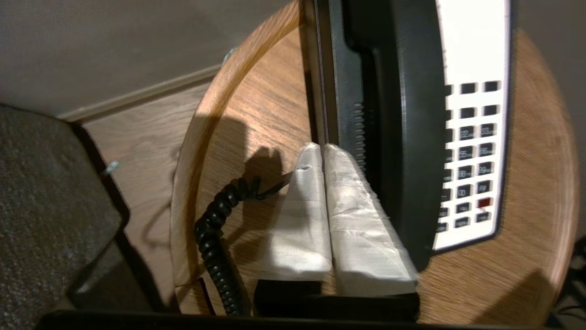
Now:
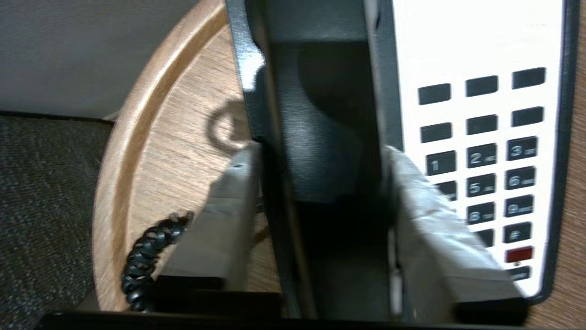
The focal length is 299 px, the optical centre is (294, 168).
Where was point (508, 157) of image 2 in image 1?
[480, 135]
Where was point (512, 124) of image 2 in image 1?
[483, 114]
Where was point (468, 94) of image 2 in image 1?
[461, 92]
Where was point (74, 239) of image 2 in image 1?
[51, 233]
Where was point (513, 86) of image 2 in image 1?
[484, 90]
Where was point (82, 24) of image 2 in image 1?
[116, 16]
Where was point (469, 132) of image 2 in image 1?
[460, 117]
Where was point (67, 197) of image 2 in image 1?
[41, 190]
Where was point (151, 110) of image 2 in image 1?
[229, 90]
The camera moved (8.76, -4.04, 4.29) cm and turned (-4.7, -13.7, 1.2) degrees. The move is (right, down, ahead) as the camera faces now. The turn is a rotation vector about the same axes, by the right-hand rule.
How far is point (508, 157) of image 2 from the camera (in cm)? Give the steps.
Match in image 1: (480, 135)
Lens distortion: small
Without the rotation = (480, 135) rotated by (4.7, 13.7, -1.2) degrees = (602, 94)
Shift in x = 602 − 508 = 94 px
Pixels from centre = 602 − 294 = 308 px
Depth = (focal length × move right − pixels from centre × move ahead) / shift = (299 × 8.76 − 308 × 4.29) / 94 = (2619.24 − 1321.32) / 94 = 1297.92 / 94 = 13.8 cm
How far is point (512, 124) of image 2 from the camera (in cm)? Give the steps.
Match in image 1: (483, 114)
Lens distortion: small
Without the rotation = (483, 114) rotated by (4.7, 13.7, -1.2) degrees = (608, 67)
Shift in x = 608 − 512 = 96 px
Pixels from centre = 608 − 294 = 314 px
Depth = (focal length × move right − pixels from centre × move ahead) / shift = (299 × 8.76 − 314 × 4.29) / 96 = (2619.24 − 1347.06) / 96 = 1272.18 / 96 = 13.3 cm
